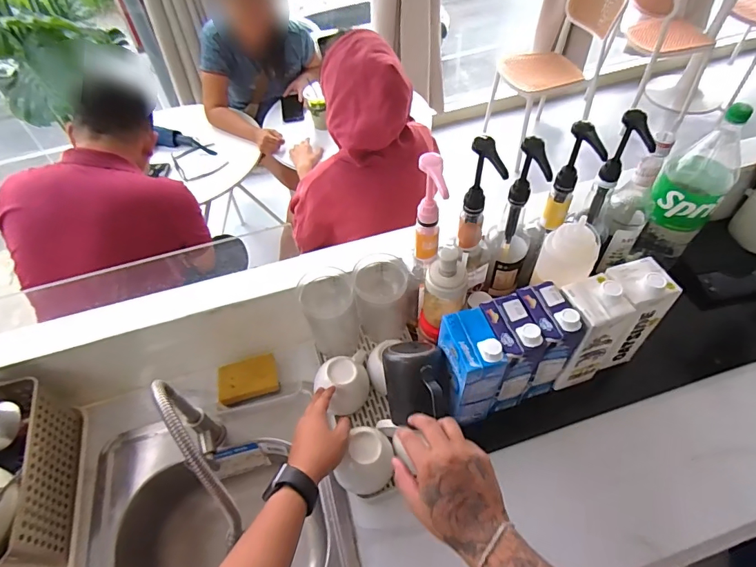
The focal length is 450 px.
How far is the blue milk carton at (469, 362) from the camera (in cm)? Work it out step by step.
Endpoints: (463, 309), (485, 417)
Real size ~ 16.3 cm
Apparent size = sqrt((485 - 463)**2 + (417 - 309)**2) = 110 px
Depth = focal length * real size / apparent size = 450 * 16.3 / 110 = 66.7 cm
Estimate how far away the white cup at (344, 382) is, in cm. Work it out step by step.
Endpoints: (341, 355), (341, 416)
Real size ~ 9.9 cm
Apparent size = 416 - 355 = 61 px
Depth = focal length * real size / apparent size = 450 * 9.9 / 61 = 73.0 cm
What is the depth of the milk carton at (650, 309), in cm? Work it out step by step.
Endpoints: (629, 261), (629, 360)
Real size ~ 15.5 cm
Apparent size = 360 - 261 = 99 px
Depth = focal length * real size / apparent size = 450 * 15.5 / 99 = 70.5 cm
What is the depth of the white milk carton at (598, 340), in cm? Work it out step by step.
Endpoints: (599, 274), (591, 378)
Real size ~ 16.2 cm
Apparent size = sqrt((599 - 591)**2 + (378 - 274)**2) = 104 px
Depth = focal length * real size / apparent size = 450 * 16.2 / 104 = 70.1 cm
